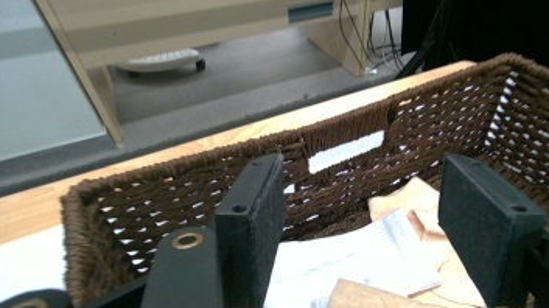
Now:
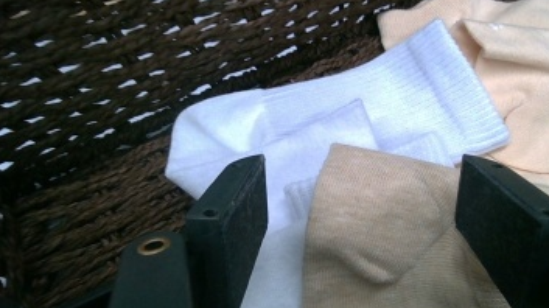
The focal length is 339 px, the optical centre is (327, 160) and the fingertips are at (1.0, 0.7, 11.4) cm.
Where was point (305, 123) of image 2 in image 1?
[323, 264]
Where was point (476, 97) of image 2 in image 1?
[422, 255]
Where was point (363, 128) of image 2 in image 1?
[355, 271]
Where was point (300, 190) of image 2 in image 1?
[320, 303]
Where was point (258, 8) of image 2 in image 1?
[302, 199]
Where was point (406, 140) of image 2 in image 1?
[380, 279]
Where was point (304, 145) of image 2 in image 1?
[322, 278]
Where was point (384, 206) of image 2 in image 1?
out of view
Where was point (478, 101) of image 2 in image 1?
[423, 258]
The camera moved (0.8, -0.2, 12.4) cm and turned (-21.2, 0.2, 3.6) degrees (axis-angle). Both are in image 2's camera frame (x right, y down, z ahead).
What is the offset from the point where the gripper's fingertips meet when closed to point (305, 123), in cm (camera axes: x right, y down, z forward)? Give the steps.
Same point in image 1: (323, 264)
Lens distortion: small
With the camera's turn undone = (323, 264) rotated by (21.2, -0.2, -3.6) degrees = (324, 136)
Disparity in x = 324 - 305 = 19 px
Pixels from centre = 324 - 327 = -3 px
Depth = (focal length * move right - pixels from centre * move ahead) / disparity = (339 * 0.8 - (-3) * 12.4) / 19 = (271.2 - (-37.2)) / 19 = 308.4 / 19 = 16.2 cm
Right of the camera = (x - centre x) * depth / focal length = (305 - 327) * 16.2 / 339 = -1.1 cm
Down from the camera = (y - centre y) * depth / focal length = (123 - 160) * 16.2 / 339 = -1.8 cm
From the fingertips = (right, down, depth) - fingertips = (-1.1, -1.8, 16.2) - (1.0, 0.7, 11.4) = (-2.1, -2.5, 4.8) cm
Between the fingers? no
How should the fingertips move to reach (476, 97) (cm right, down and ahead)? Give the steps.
Same point in image 1: (422, 255)
Lens distortion: small
With the camera's turn undone = (422, 255) rotated by (21.2, -0.2, -3.6) degrees = (420, 121)
Disparity in x = 420 - 476 = -56 px
Pixels from centre = 420 - 327 = 93 px
Depth = (focal length * move right - pixels from centre * move ahead) / disparity = (339 * 0.8 - 93 * 12.4) / (-56) = (271.2 - 1153.2) / (-56) = -882 / (-56) = 15.8 cm
Right of the camera = (x - centre x) * depth / focal length = (476 - 327) * 15.8 / 339 = 6.9 cm
Down from the camera = (y - centre y) * depth / focal length = (97 - 160) * 15.8 / 339 = -2.9 cm
From the fingertips = (right, down, depth) - fingertips = (6.9, -2.9, 15.8) - (1.0, 0.7, 11.4) = (5.9, -3.6, 4.4) cm
Between the fingers? no
